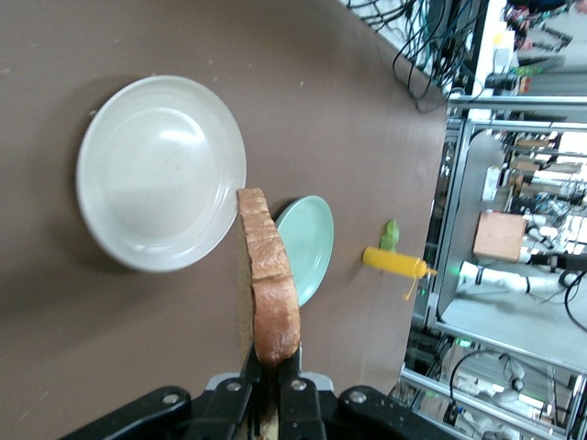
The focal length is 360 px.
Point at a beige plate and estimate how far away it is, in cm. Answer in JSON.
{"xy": [101, 211], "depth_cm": 31.8}
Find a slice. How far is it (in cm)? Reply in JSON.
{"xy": [271, 289], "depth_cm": 13.4}
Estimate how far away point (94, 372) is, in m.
0.363
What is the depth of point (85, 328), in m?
0.346
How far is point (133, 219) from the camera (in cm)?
34.9
